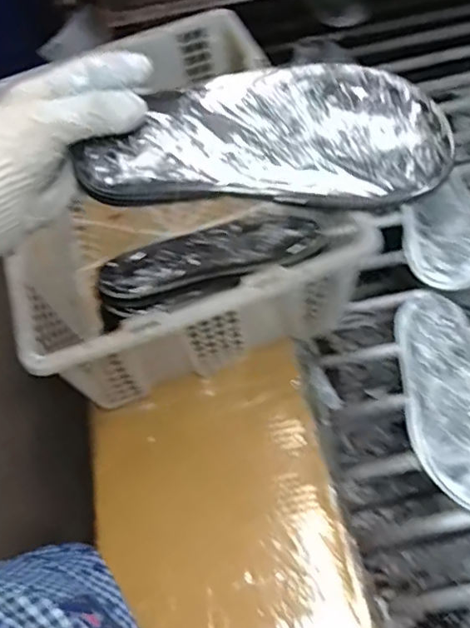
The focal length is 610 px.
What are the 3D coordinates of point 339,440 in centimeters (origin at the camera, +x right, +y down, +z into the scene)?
(11.2, 13.4, 67.7)

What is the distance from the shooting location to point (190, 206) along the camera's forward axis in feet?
2.700

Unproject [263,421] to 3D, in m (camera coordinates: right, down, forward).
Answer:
(0.029, 0.112, 0.660)

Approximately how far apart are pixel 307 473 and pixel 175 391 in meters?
0.165

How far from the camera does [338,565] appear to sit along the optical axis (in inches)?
22.83

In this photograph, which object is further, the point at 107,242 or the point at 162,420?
the point at 107,242

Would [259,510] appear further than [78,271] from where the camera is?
No

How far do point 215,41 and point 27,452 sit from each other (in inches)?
46.52

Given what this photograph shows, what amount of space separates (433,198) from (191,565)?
21.27 inches

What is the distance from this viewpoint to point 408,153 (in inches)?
15.53

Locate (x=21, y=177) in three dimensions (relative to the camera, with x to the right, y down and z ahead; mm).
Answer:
(-132, -84, 366)

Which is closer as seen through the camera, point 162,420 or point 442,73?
point 162,420

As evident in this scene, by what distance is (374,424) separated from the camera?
2.270ft

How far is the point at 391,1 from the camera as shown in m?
1.166

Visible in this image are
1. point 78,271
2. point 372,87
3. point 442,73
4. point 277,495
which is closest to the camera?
point 372,87

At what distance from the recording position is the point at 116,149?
40.1 cm

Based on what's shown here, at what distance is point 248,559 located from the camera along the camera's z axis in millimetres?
596

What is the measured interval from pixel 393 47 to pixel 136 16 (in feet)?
1.613

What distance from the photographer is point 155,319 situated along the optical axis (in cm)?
55.0

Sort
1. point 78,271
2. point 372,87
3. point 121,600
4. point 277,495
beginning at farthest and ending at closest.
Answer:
point 78,271, point 277,495, point 121,600, point 372,87

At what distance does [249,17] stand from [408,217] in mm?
547

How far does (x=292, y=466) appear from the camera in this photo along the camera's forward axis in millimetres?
636

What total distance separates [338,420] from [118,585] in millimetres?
279
